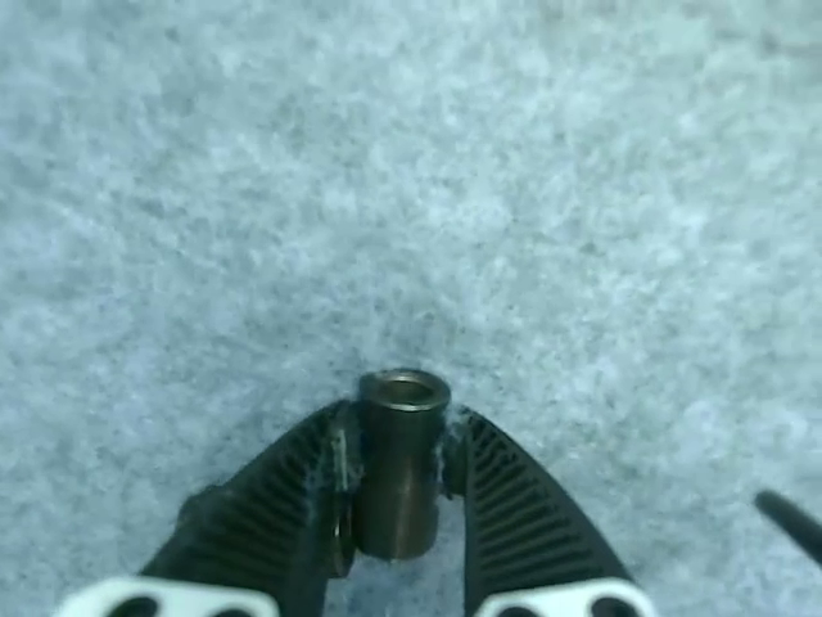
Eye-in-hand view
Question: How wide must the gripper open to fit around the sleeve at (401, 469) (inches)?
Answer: 0.6 in

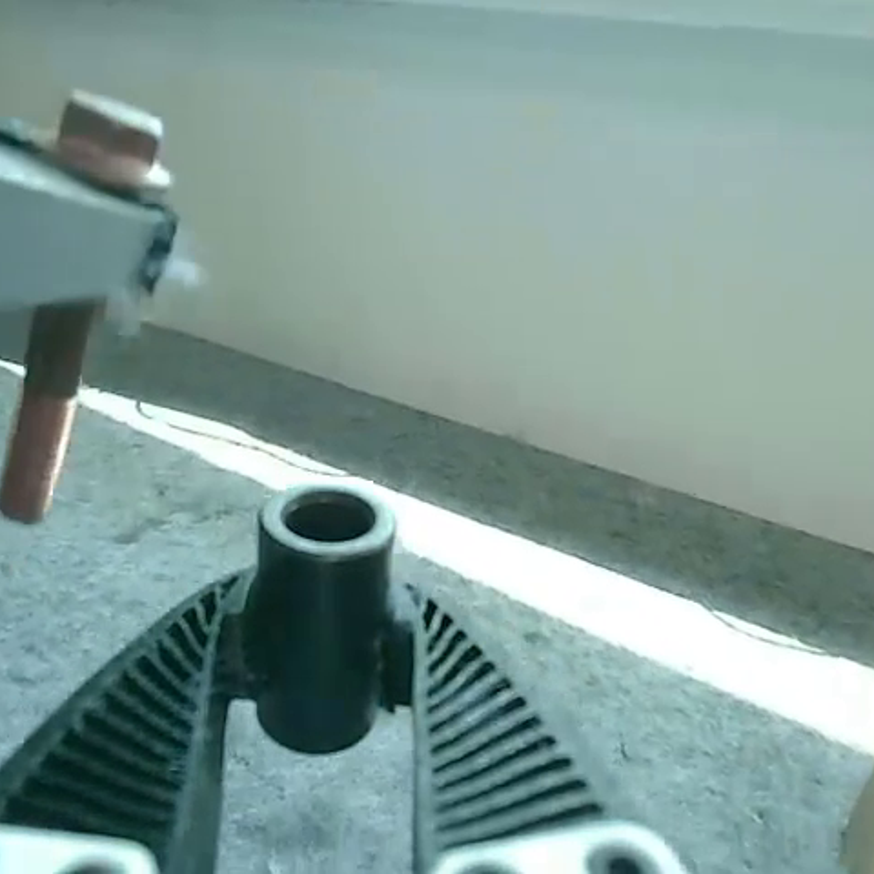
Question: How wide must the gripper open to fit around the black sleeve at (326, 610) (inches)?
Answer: 0.8 in

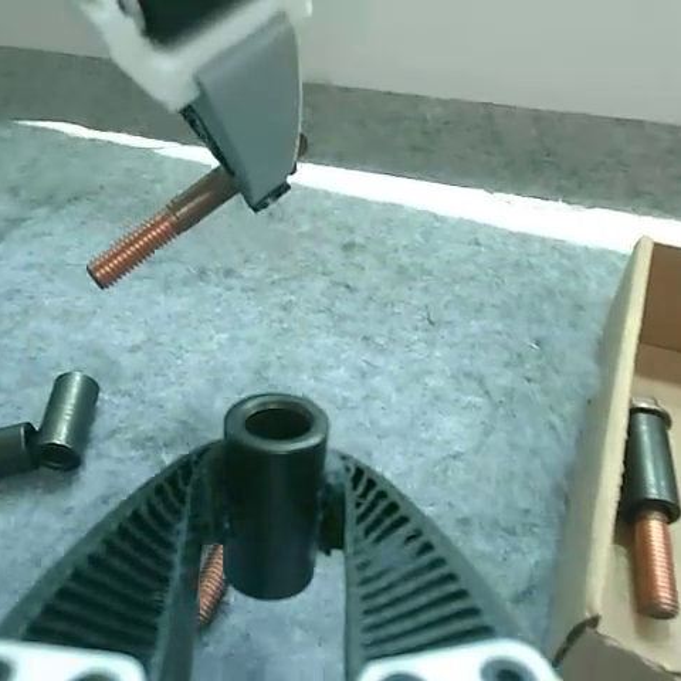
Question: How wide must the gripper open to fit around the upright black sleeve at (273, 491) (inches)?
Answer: 0.7 in

